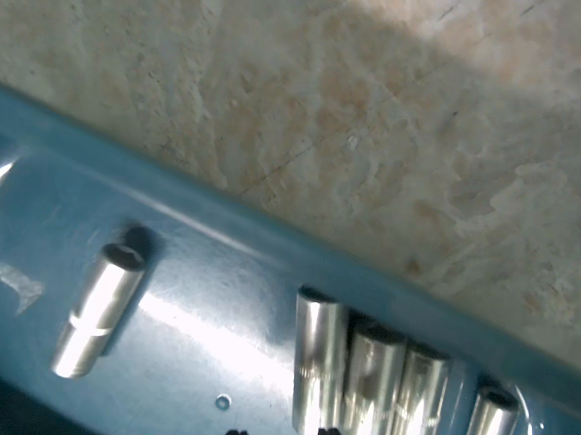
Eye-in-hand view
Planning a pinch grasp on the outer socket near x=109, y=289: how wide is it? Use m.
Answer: 0.015 meters
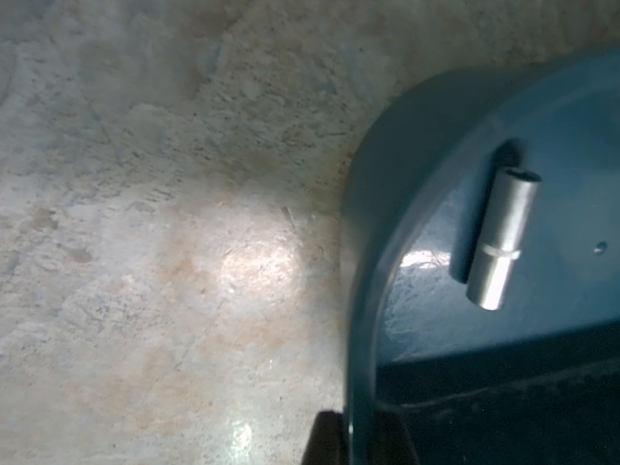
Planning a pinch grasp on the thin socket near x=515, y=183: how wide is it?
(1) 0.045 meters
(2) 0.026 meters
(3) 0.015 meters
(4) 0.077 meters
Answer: (3) 0.015 meters
